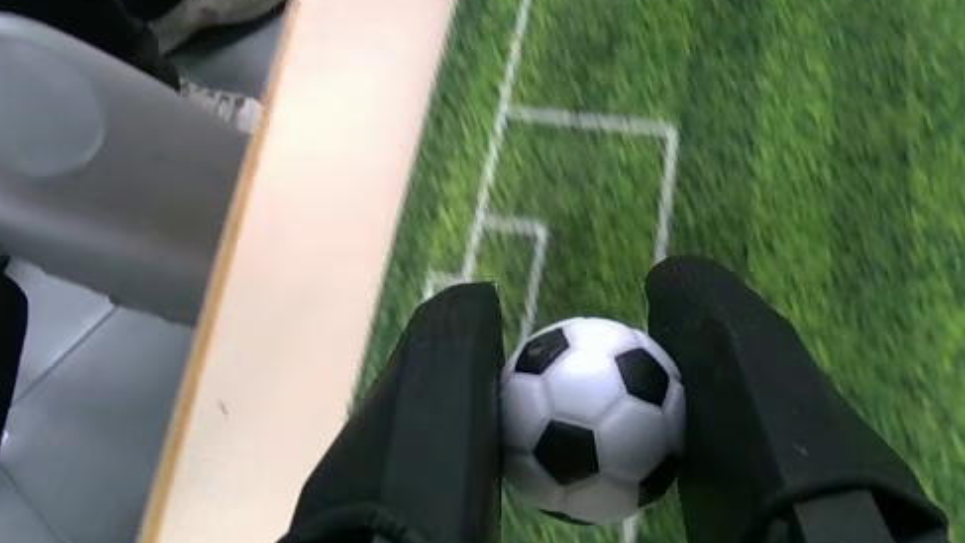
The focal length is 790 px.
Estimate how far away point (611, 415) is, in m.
0.08
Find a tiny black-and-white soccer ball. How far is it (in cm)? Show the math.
Pixel: (591, 419)
Edges: (593, 318), (593, 524)
Size in the image = 524 − 318 = 206 px
Real size ≈ 2.1 cm
Depth = focal length × real size ÷ size in the image = 790 × 2.1 ÷ 206 = 8.1 cm
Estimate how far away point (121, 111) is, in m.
0.34
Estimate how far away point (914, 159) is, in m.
0.14
